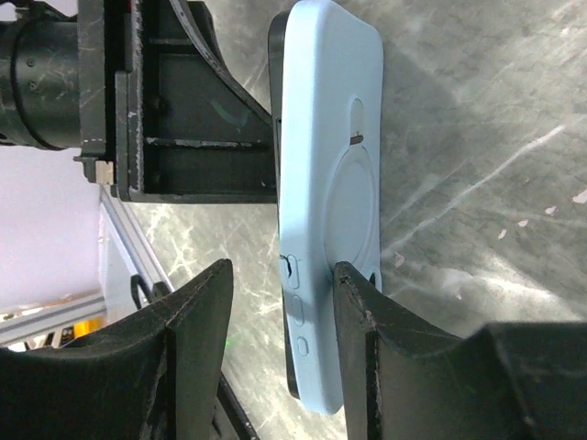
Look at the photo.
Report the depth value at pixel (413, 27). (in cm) 16.3
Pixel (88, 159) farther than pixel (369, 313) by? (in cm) 6.6
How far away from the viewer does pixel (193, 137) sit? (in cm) 16.6
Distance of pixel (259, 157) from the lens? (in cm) 17.0
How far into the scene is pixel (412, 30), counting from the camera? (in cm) 16.4
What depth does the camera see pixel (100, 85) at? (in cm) 15.4
